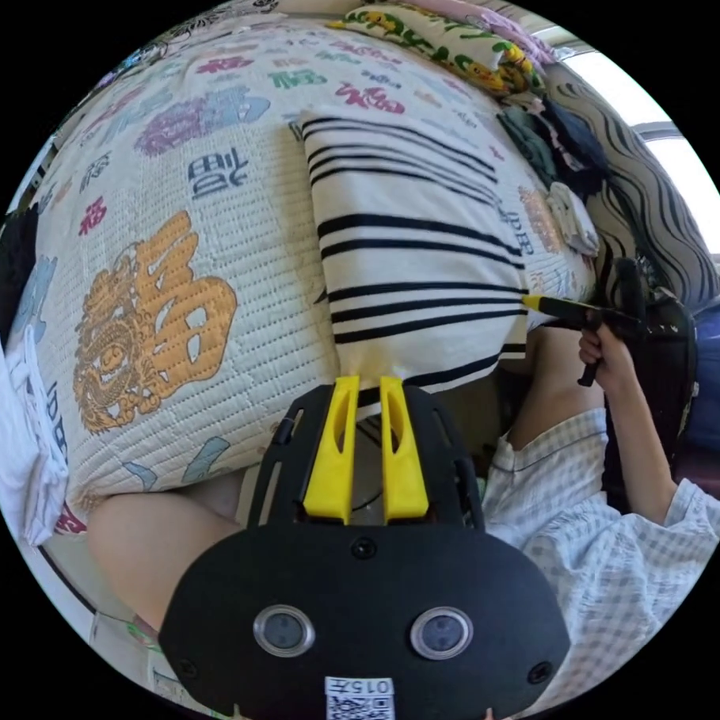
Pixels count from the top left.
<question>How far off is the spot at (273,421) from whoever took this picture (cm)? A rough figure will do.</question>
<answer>19</answer>
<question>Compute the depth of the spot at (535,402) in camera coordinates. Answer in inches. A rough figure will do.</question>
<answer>13</answer>
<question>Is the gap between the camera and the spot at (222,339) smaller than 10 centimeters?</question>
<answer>No</answer>
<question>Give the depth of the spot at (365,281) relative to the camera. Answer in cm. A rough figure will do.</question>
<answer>18</answer>
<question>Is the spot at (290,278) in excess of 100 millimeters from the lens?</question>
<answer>Yes</answer>
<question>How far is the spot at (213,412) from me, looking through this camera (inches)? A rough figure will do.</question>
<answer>7</answer>
